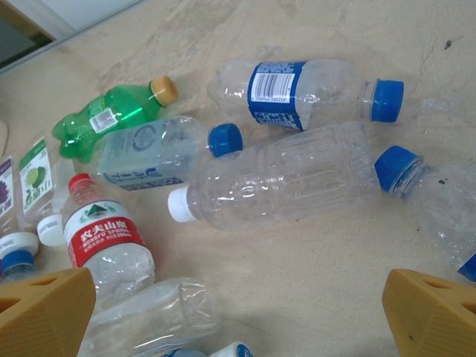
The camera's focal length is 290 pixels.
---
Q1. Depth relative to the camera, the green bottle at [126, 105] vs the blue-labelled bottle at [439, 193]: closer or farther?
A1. farther

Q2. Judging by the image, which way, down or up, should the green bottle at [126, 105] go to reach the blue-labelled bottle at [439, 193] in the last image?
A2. down

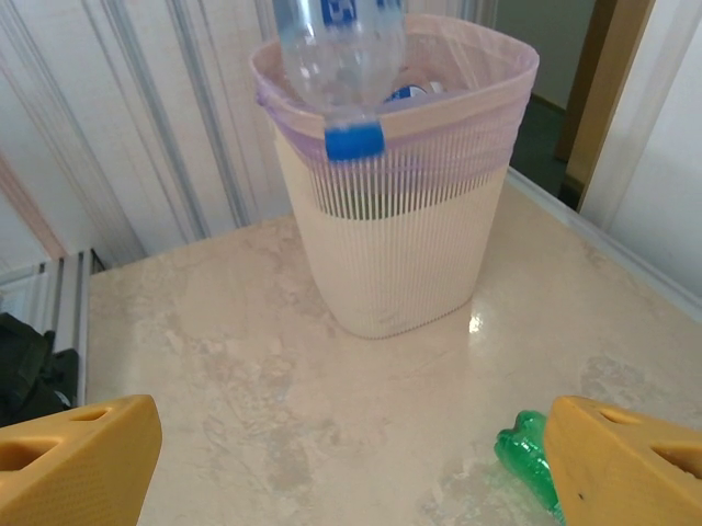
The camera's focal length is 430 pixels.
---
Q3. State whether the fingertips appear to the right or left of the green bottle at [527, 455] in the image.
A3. left

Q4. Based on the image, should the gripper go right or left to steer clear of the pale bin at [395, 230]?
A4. left

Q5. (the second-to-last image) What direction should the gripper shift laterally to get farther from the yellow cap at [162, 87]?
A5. right

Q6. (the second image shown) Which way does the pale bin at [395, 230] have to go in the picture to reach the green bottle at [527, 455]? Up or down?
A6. down

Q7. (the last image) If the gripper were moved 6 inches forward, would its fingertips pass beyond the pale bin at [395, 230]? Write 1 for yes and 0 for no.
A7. 0

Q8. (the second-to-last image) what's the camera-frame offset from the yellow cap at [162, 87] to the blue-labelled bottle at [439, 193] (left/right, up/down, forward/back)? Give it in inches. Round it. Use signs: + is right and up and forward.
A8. [8, -4, -6]

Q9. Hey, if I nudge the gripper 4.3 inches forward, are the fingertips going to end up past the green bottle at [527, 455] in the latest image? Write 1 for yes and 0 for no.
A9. 0

